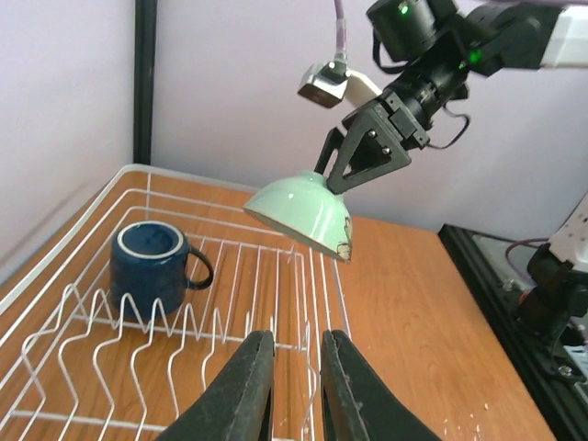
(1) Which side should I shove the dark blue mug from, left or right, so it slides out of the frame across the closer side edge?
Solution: Right.
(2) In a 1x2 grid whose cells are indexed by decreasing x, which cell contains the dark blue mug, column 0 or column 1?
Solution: Column 1.
